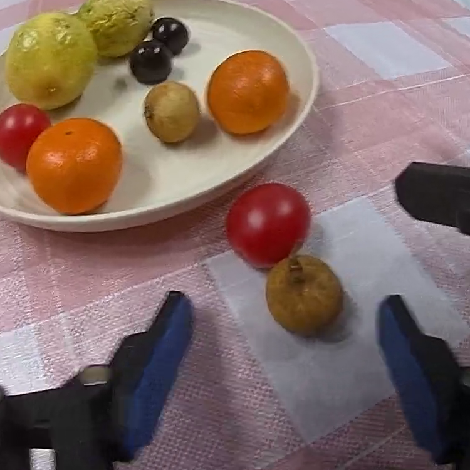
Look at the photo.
Question: To get the plate seen at (163,182) more centred, should the arm rotate the camera a bit left?
Answer: Yes

Question: Going by the picture, should the plate seen at (163,182) be shifted right or left to make it more off-centre?
Answer: Left

